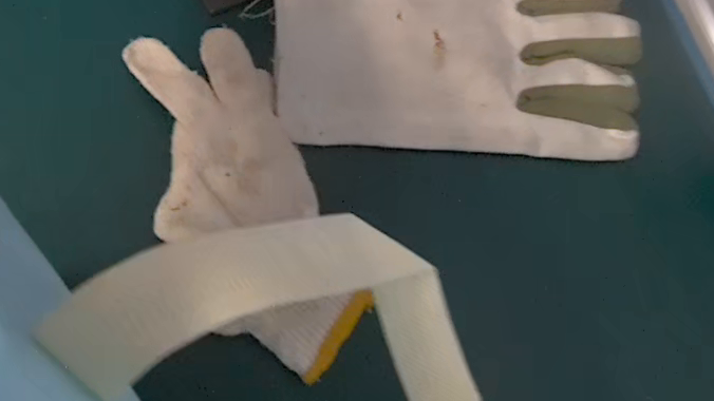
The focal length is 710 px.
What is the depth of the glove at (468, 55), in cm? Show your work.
Real span ≈ 24.5 cm
Opposite edges: (277, 45), (631, 64)
Span in the image = √((631 − 277)² + (64 − 45)²) = 355 px
Distance from the camera = focal length × real span / span in the image = 710 × 24.5 / 355 = 49.0 cm
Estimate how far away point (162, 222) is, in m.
0.397
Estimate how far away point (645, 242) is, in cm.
44.8
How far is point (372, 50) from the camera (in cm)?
45.4
